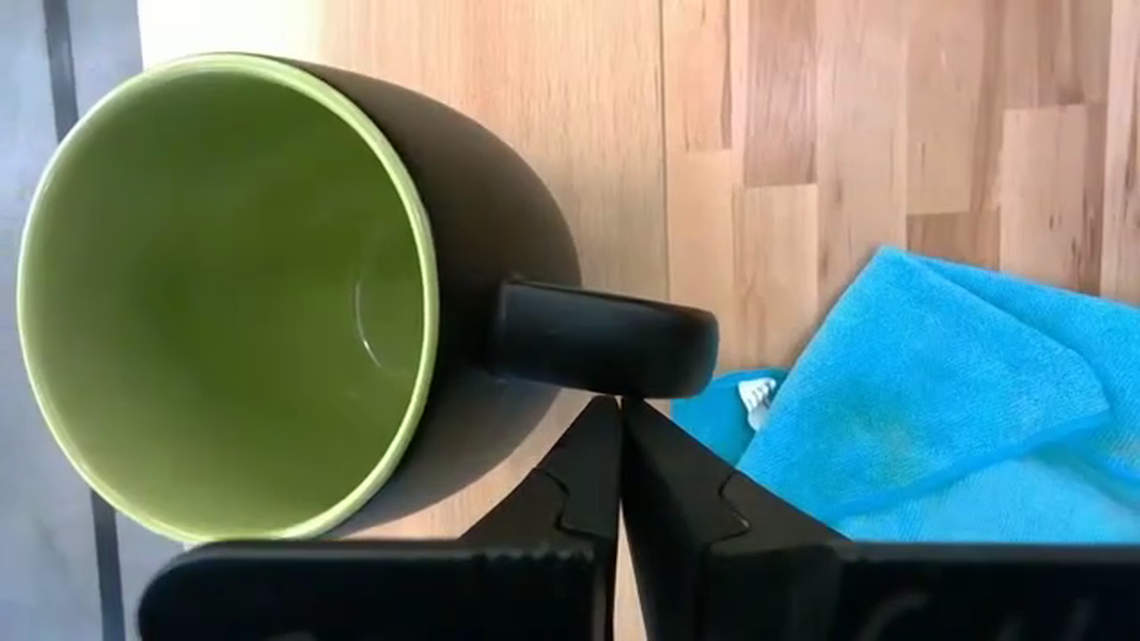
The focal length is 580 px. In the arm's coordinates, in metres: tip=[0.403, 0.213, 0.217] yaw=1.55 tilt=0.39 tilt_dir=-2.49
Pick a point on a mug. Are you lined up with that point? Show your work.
Mug: at (239, 339)
Where the gripper would land: (692, 338)
Error right in the picture ≈ -0.096 m
Error up in the picture ≈ 0.015 m
Picture right, in the arm's axes = (cos(yaw), sin(yaw)) = (cos(1.55), sin(1.55)) = (0.021, 1.000)
Picture up, in the arm's axes = (-sin(yaw), cos(yaw)) = (-1.000, 0.021)
Move = error right * picture right + error up * picture up = -0.096 * (0.021, 1.000) + 0.015 * (-1.000, 0.021) = (-0.017, -0.096) m
New position = tip + move = (0.403, 0.213) + (-0.017, -0.096) = (0.386, 0.117) m
Length of the move = sqrt((-0.017)^2 + (-0.096)^2) = 0.097 m
Lined up (within 0.02 m)? 0.097 >= 0.02, so no
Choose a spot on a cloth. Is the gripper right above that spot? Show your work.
Cloth: at (952, 430)
Where the gripper would land: (692, 338)
Error right in the picture ≈ 0.134 m
Error up in the picture ≈ -0.045 m
Picture right, in the arm's axes = (cos(yaw), sin(yaw)) = (cos(1.55), sin(1.55)) = (0.021, 1.000)
Picture up, in the arm's axes = (-sin(yaw), cos(yaw)) = (-1.000, 0.021)
Move = error right * picture right + error up * picture up = 0.134 * (0.021, 1.000) + (-0.045) * (-1.000, 0.021) = (0.048, 0.133) m
New position = tip + move = (0.403, 0.213) + (0.048, 0.133) = (0.451, 0.346) m
Length of the move = sqrt(0.048^2 + 0.133^2) = 0.141 m
Lined up (within 0.02 m)? 0.141 >= 0.02, so no
